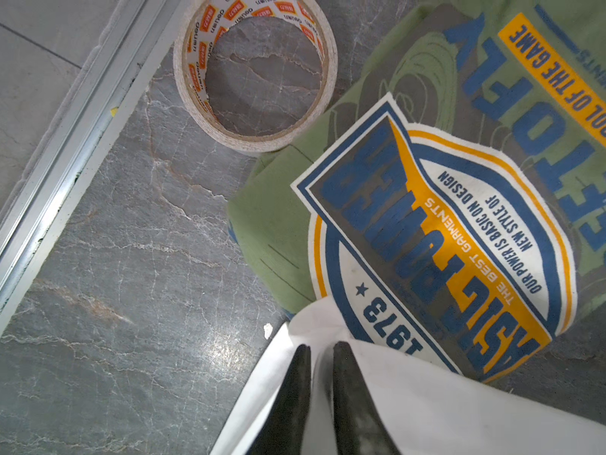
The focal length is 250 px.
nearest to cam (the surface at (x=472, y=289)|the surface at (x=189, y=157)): surface at (x=472, y=289)
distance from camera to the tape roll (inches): 5.6
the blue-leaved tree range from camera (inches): No blue-leaved tree in this image.
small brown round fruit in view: No.
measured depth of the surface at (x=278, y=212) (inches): 4.9
